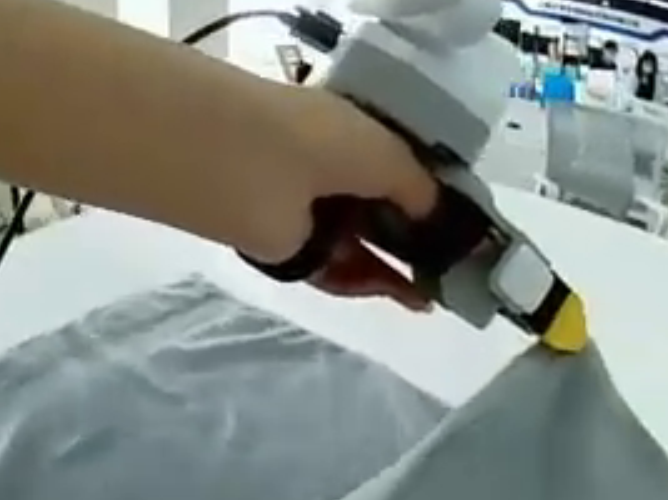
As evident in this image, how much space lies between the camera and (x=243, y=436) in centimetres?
34.5

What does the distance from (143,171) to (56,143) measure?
27 mm

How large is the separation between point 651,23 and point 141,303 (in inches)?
295.45

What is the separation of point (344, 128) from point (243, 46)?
535.0cm

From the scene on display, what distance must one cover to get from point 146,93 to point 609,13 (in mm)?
7611

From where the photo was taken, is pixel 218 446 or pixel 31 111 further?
pixel 218 446

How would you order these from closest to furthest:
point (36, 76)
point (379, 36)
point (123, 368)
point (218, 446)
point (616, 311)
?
point (36, 76)
point (379, 36)
point (218, 446)
point (123, 368)
point (616, 311)

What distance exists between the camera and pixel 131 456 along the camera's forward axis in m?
0.314

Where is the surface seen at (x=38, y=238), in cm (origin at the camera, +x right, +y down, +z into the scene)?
(-41.6, -2.9, 66.9)

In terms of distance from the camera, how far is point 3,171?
12.0cm

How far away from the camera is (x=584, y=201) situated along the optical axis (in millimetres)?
2290

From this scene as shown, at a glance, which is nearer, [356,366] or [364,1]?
[364,1]

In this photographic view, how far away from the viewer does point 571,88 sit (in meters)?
3.204

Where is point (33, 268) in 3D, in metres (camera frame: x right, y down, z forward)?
(-0.370, 0.012, 0.581)

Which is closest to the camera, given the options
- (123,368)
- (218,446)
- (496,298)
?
(496,298)

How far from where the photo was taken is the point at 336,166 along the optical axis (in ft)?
0.577

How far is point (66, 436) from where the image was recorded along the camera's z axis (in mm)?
322

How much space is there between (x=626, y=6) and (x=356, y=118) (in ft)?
24.983

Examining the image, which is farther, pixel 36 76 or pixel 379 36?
pixel 379 36

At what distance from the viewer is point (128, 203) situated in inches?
5.81

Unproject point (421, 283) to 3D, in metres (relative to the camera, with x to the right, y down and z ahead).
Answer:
(0.040, 0.015, 0.238)

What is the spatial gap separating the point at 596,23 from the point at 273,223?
7.519 metres

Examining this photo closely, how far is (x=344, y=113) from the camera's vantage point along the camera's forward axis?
0.177m
